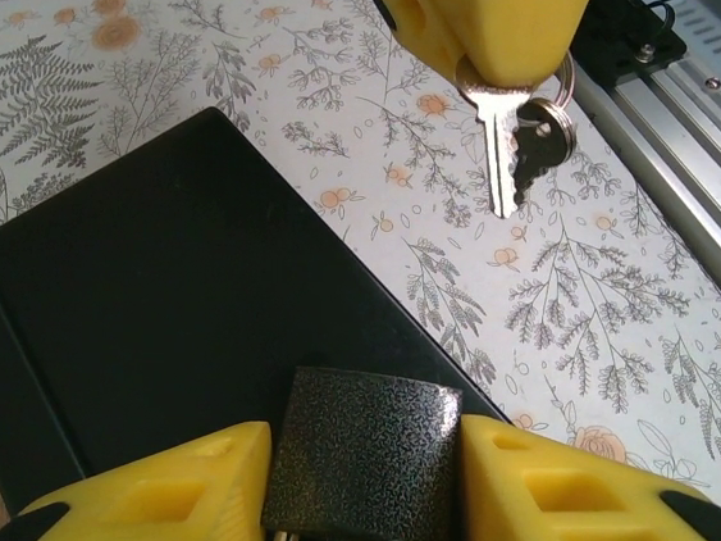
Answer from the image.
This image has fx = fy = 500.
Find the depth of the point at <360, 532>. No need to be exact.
8 centimetres
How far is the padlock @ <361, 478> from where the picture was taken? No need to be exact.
8 centimetres
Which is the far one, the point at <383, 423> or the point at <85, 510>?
The point at <383, 423>
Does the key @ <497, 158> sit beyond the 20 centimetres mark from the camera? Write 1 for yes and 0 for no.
0
